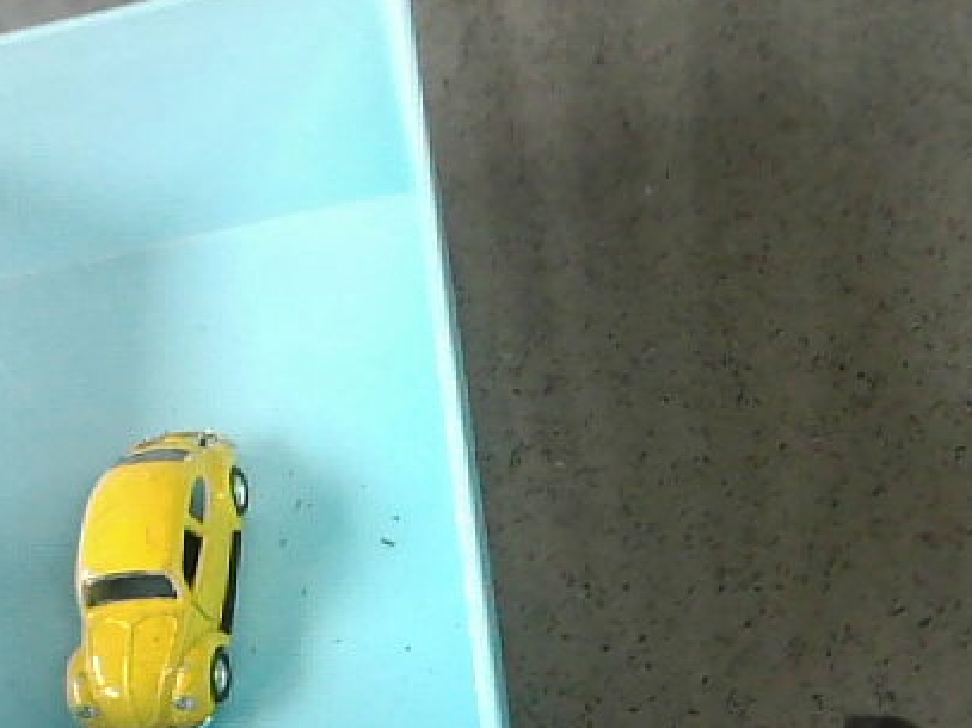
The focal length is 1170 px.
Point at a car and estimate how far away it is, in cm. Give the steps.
Location: (158, 550)
Opposite edges: (74, 578), (236, 595)
Size in the image = sqrt((236 - 74)^2 + (595 - 578)^2) = 163 px
Physical size: about 5.0 cm
Distance = focal length * physical size / size in the image = 1170 * 5.0 / 163 = 35.9 cm
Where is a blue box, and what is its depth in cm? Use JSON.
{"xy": [68, 239], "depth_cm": 47.8}
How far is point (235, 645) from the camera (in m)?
0.39
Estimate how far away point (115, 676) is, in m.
0.36
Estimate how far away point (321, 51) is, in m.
0.42
